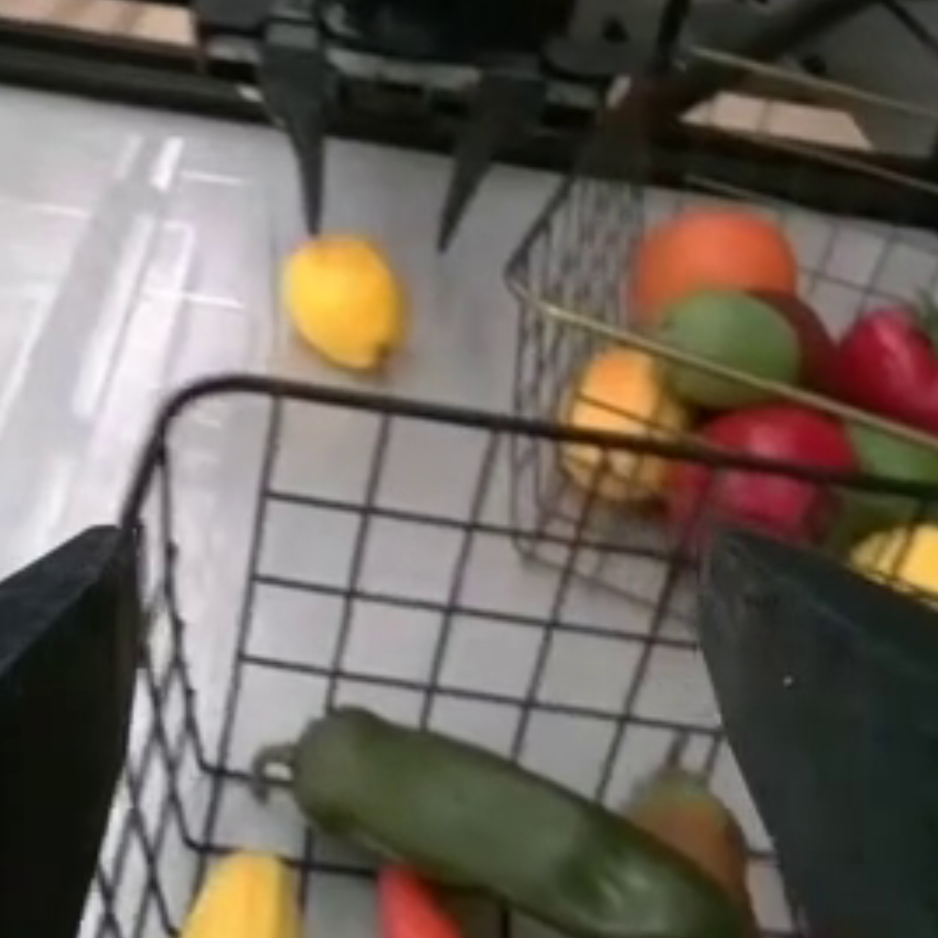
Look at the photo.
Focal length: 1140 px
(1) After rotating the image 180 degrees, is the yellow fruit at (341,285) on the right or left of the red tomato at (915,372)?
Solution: right
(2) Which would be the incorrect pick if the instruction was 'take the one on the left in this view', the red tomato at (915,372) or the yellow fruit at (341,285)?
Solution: the red tomato
